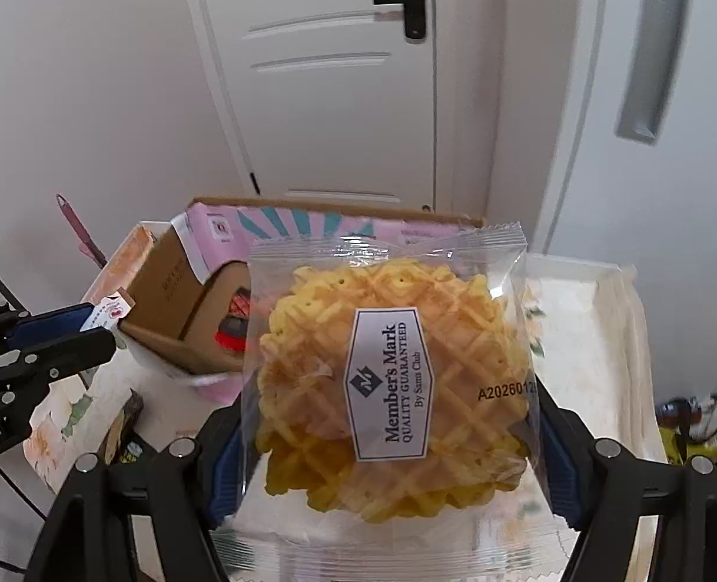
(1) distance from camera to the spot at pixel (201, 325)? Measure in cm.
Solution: Depth: 37.5 cm.
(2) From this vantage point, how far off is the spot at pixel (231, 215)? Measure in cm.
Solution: Its depth is about 36.8 cm.
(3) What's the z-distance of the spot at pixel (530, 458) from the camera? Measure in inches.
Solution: That's 3.1 in.
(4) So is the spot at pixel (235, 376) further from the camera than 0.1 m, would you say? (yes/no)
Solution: Yes.
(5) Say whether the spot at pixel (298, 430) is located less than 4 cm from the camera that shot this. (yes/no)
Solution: No.
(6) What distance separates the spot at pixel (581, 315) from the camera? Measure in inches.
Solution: Estimated at 12.9 in.
